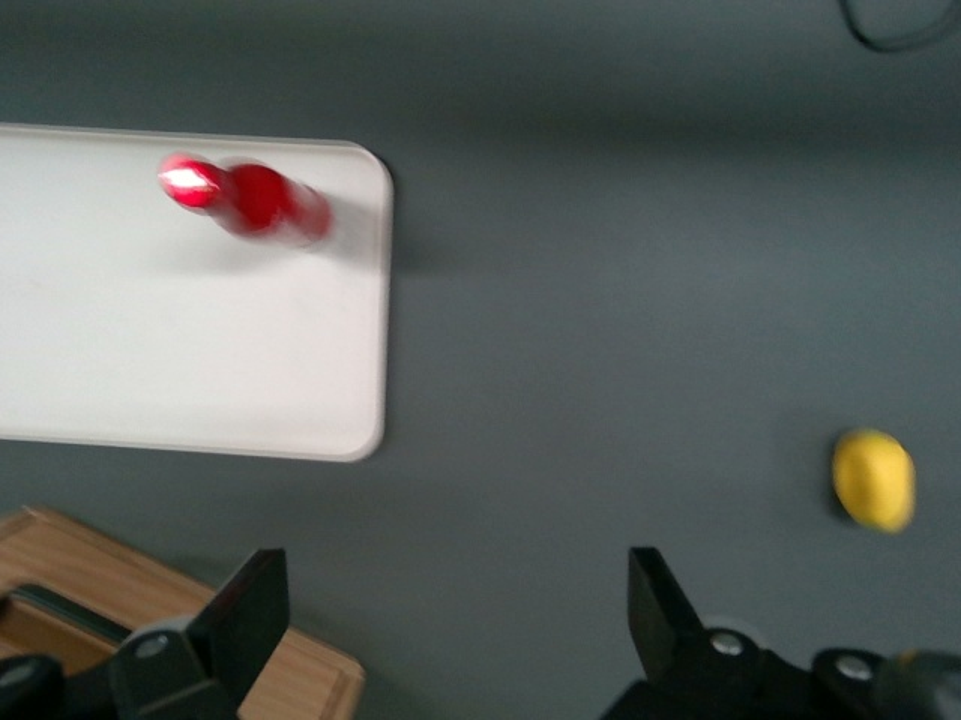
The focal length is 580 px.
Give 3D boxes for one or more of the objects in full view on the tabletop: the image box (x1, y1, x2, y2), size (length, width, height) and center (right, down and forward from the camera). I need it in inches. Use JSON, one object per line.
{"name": "yellow lemon", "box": [832, 429, 914, 532], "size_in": [3.4, 2.2, 1.9], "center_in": [13.1, 4.0, 19.3]}

